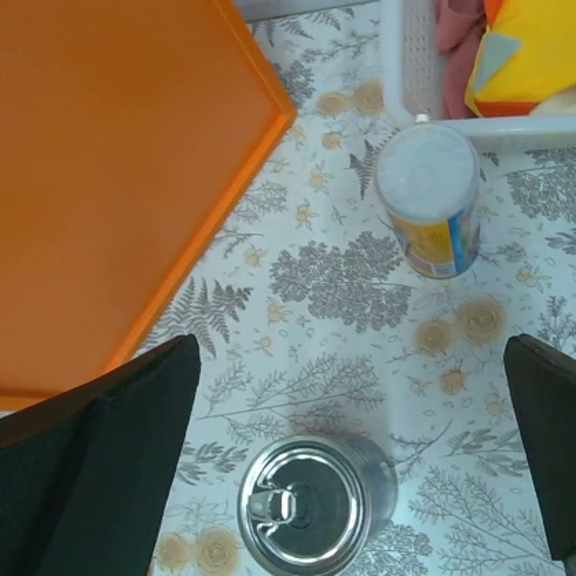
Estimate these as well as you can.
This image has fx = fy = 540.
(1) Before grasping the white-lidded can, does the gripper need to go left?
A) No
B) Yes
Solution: A)
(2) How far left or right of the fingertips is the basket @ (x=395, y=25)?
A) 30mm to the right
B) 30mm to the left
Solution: A)
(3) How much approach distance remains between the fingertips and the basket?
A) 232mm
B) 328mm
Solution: B)
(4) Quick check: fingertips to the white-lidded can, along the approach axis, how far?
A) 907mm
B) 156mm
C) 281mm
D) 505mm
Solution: B)
